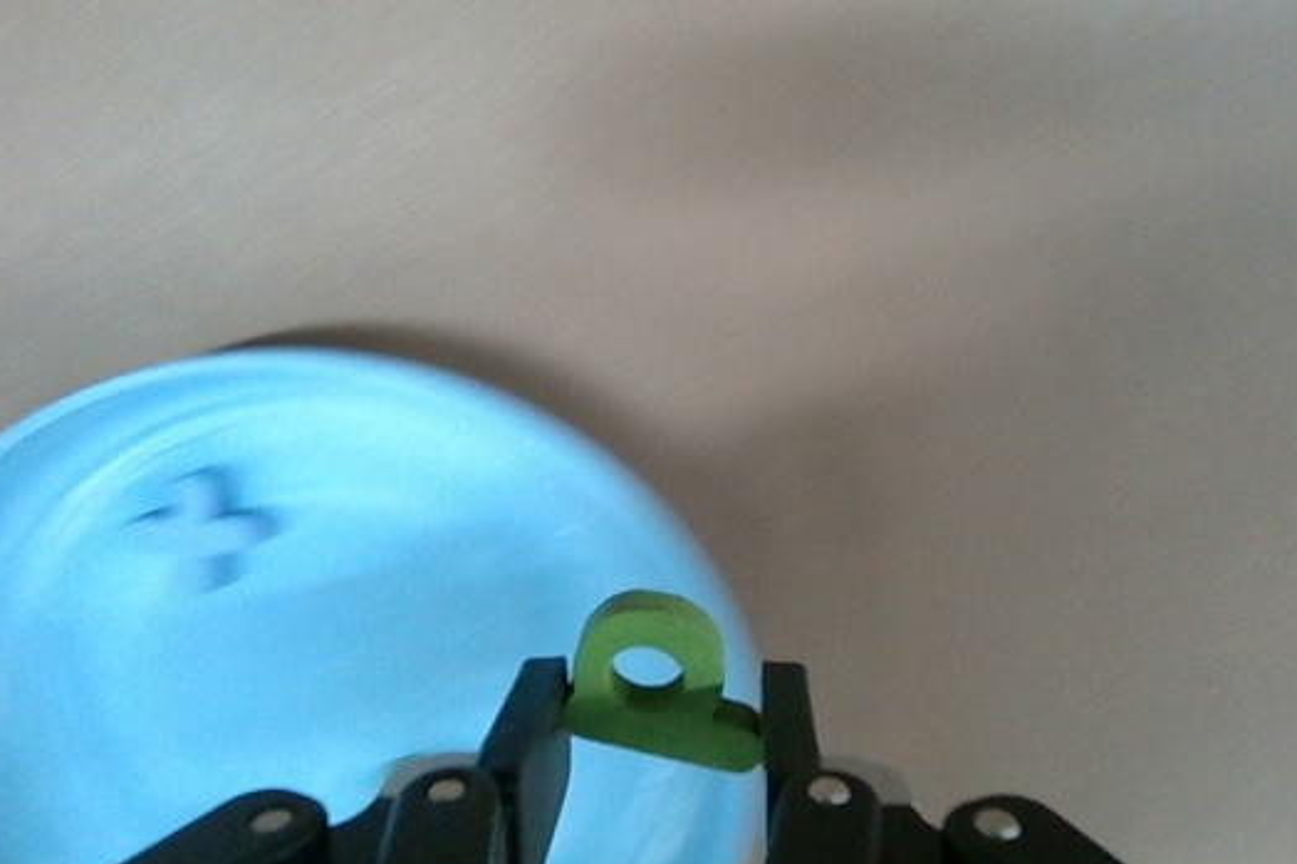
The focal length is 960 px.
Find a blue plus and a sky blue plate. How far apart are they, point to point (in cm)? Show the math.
Blue plus: at (199, 526), depth ≈ 21.7 cm
Sky blue plate: at (231, 573), depth ≈ 22.6 cm
Difference in the image plane ≈ 1.3 cm
Depth difference = 22.6 - 21.7 = 0.9 cm
Distance = sqrt(difference in the image plane^2 + depth difference^2) = sqrt(1.3^2 + 0.9^2) = 1.6 cm
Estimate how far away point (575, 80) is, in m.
0.207
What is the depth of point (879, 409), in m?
0.231
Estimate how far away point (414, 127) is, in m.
0.207
